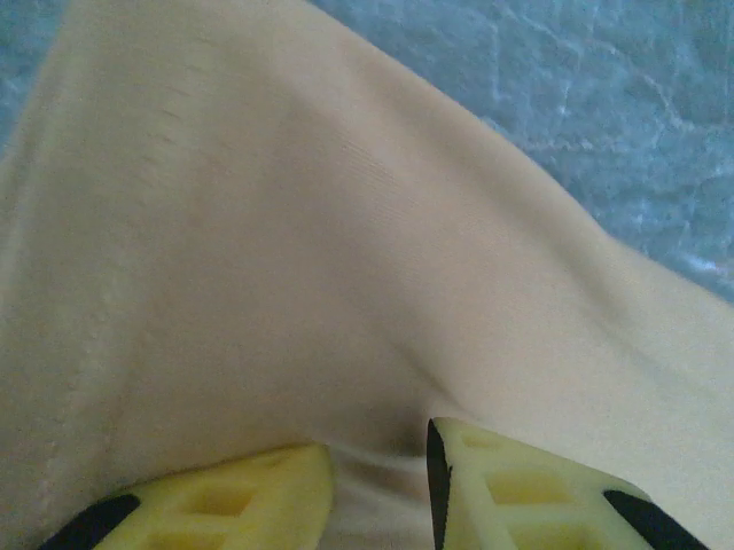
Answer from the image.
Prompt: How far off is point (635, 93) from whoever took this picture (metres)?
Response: Around 0.09 m.

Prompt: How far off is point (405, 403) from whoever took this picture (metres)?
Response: Around 0.10 m.

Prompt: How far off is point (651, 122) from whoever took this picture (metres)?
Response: Around 0.10 m.

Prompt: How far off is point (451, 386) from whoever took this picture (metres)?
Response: Around 0.10 m.

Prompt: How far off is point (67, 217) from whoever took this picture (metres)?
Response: Around 0.07 m.

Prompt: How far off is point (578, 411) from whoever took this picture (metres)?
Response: Around 0.11 m.

